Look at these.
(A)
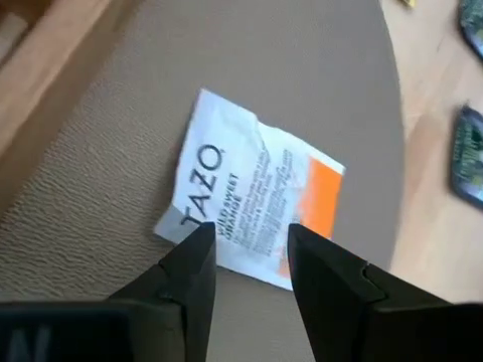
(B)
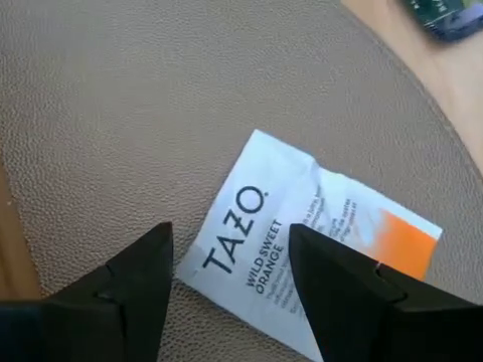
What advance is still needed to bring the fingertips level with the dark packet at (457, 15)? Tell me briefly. That'd be 7 centimeters.
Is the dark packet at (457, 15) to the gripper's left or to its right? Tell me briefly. Going by the photo, right.
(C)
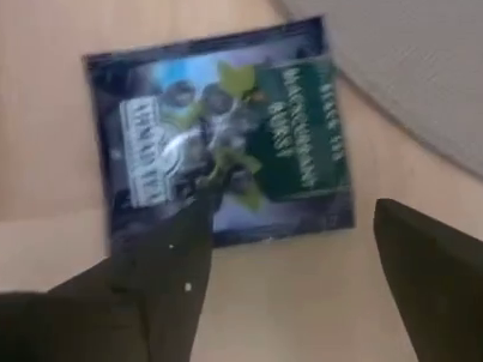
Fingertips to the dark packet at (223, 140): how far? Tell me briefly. The fingertips are 3 centimeters from the dark packet at (223, 140).
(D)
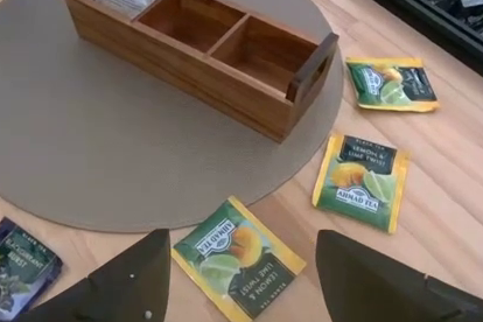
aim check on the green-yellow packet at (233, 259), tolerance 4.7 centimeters nope
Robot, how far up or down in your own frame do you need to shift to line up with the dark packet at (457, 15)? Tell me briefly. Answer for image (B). 8 centimeters up in the wrist view.
